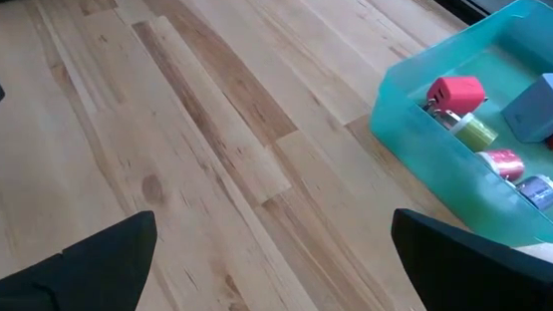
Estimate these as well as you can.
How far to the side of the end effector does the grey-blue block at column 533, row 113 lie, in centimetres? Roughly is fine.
28 centimetres right to line up with the grey-blue block at column 533, row 113.

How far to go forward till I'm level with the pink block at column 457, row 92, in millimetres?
235 millimetres in the pointing direction.

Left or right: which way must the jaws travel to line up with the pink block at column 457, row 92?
The pink block at column 457, row 92? right.

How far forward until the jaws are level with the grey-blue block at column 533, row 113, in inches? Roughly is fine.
Estimated 9 inches.

